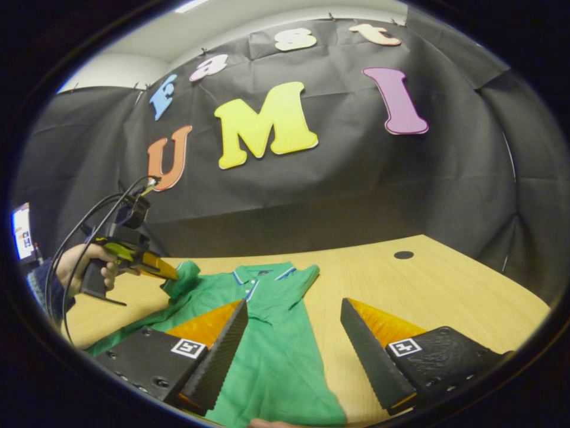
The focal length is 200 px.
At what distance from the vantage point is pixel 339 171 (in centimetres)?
50.5

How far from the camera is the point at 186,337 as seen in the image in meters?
0.08

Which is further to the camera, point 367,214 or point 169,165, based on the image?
point 169,165

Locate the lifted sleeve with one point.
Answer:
(184, 277)

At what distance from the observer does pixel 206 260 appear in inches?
26.26

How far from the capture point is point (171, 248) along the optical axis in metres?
0.74

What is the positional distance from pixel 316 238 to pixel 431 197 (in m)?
0.40

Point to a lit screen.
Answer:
(22,232)

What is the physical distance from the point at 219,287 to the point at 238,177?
39.2 centimetres

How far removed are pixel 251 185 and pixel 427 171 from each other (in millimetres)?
556

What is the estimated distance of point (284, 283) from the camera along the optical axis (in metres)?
0.38

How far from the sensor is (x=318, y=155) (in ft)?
1.71

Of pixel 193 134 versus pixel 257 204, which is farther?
pixel 193 134

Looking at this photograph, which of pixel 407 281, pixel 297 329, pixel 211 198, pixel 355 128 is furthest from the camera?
pixel 211 198

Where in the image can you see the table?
(447, 297)

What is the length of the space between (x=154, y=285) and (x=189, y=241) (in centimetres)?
27.8

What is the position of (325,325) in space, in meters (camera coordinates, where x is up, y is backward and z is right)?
(-0.199, -0.246, 0.062)

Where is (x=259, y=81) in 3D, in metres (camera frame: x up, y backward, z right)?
(0.595, -0.574, -0.108)

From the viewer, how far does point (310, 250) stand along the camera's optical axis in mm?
600

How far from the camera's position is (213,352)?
67mm

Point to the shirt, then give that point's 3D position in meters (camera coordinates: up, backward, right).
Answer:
[274,351], at (-0.217, -0.199, -0.018)
